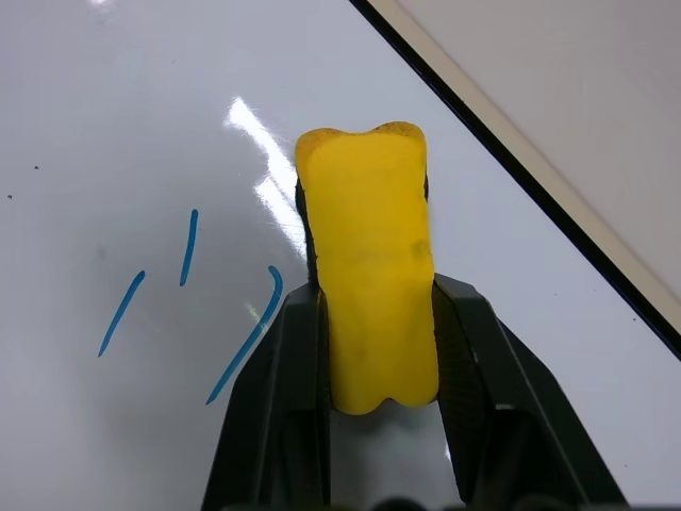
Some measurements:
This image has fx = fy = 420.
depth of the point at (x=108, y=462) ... 10.7 cm
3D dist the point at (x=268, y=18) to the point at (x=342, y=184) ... 8.0 cm
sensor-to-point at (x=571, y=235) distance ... 12.7 cm
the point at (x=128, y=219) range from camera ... 12.5 cm
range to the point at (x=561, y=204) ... 13.0 cm
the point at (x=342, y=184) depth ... 9.8 cm
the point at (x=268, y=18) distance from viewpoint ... 14.1 cm
